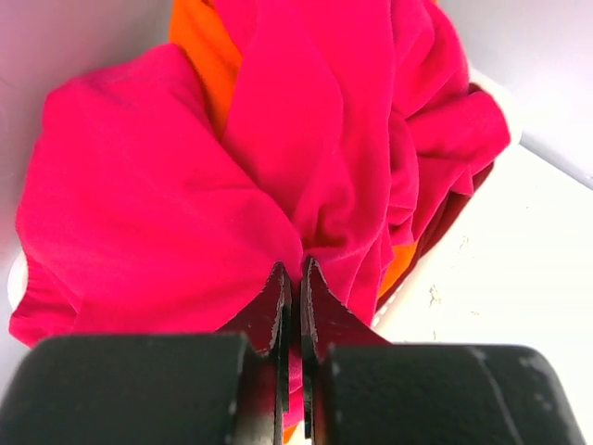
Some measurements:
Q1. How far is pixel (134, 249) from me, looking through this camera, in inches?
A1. 7

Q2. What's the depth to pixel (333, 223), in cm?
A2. 15

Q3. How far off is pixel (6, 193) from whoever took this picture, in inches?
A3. 9

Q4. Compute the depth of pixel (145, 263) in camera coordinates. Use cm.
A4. 17

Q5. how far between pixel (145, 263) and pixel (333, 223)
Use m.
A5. 0.09

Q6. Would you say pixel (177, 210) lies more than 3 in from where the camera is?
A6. yes

